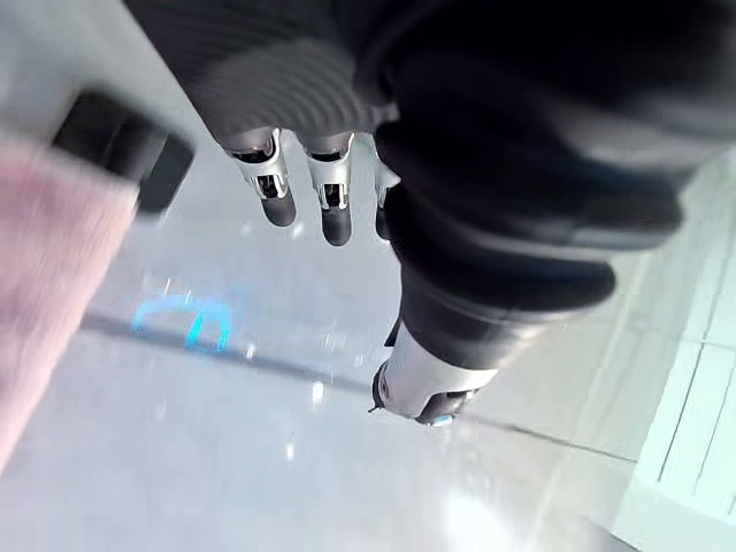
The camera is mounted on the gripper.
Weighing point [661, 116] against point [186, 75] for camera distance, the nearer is point [661, 116].
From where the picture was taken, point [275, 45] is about 0.049 m away.
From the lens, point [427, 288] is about 0.059 m away.
